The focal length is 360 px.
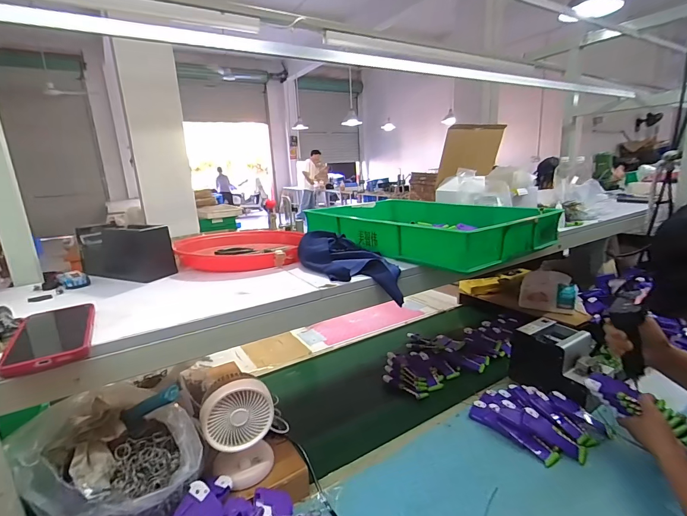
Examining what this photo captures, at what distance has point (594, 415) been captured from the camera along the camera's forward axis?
2.456 ft

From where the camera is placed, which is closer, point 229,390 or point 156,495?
point 156,495

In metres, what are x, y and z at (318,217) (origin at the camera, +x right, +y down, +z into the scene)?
(-0.066, -0.109, 0.950)

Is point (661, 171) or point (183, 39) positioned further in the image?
point (183, 39)

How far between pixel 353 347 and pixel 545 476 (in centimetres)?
59.3

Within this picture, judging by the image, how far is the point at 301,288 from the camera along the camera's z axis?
0.601m

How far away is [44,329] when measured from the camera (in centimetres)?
76.0

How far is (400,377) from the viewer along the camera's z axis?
3.055 ft

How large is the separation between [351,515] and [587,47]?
6.736 feet

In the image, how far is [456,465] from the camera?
67.2 cm

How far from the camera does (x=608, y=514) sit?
58.6 centimetres

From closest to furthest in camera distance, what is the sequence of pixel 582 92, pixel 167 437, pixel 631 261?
pixel 167 437 < pixel 631 261 < pixel 582 92

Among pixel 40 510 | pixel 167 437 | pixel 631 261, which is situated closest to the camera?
pixel 40 510

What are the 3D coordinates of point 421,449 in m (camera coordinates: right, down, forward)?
(0.156, 0.384, 0.713)

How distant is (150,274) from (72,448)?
0.977ft

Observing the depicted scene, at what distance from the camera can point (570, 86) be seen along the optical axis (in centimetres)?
175.6

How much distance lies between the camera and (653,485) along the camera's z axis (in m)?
0.607

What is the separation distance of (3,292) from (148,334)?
39.6 cm

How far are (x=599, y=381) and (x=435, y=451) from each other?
0.347 meters

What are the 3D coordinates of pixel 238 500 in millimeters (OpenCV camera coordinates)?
(-159, 367, 539)

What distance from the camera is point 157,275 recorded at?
2.249ft

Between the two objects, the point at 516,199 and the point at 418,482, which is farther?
the point at 516,199

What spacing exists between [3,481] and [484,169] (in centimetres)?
134.8
